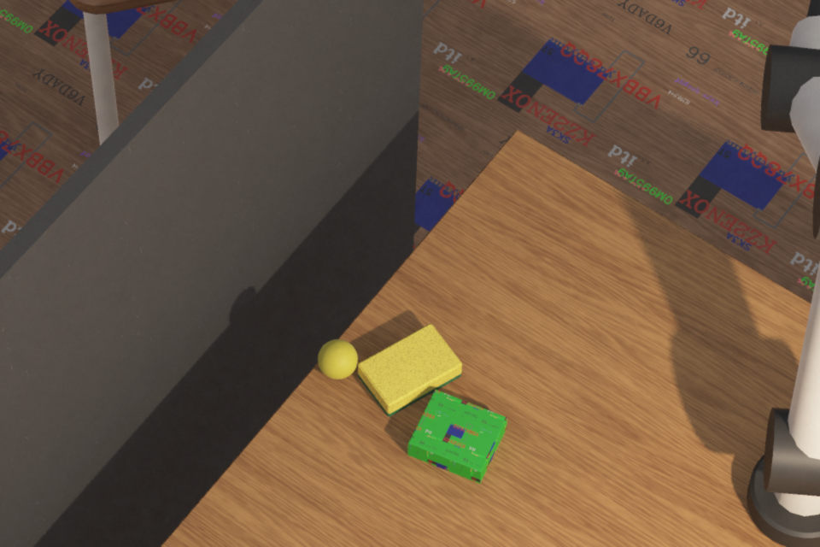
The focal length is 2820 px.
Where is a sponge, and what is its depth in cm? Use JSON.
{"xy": [409, 370], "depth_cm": 301.6}
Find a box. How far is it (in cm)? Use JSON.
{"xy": [457, 436], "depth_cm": 297.4}
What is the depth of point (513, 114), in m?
3.977
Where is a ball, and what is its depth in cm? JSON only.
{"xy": [337, 359], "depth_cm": 300.6}
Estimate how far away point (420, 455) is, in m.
2.979
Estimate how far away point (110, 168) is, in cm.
268.8
